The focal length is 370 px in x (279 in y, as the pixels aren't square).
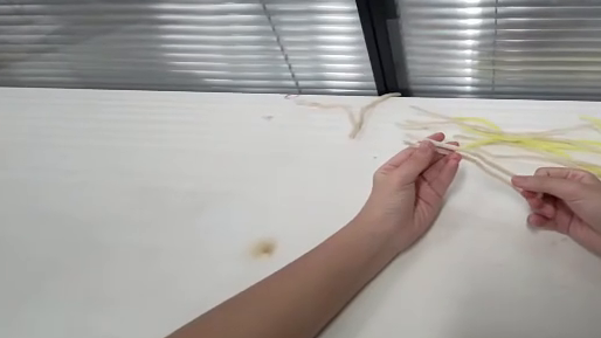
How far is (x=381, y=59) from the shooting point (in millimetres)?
508

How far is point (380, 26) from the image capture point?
0.46 metres

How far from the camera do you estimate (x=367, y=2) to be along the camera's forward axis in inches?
16.77

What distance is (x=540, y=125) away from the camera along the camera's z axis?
0.41 meters

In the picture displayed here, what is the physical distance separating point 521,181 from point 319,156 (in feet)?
0.84

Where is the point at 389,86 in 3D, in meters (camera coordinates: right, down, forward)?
(0.120, -0.156, 0.552)

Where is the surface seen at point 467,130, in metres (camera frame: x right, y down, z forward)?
(0.199, -0.052, 0.444)

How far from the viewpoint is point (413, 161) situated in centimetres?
33.3

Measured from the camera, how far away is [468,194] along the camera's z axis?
15.32 inches

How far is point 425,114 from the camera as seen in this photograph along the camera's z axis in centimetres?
48.2

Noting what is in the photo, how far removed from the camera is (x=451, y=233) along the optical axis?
36.4 cm

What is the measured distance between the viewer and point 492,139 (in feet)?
1.38

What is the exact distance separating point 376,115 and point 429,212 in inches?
8.33

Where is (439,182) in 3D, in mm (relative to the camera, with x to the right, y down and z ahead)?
(124, 24, 355)

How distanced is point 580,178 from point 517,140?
124 millimetres
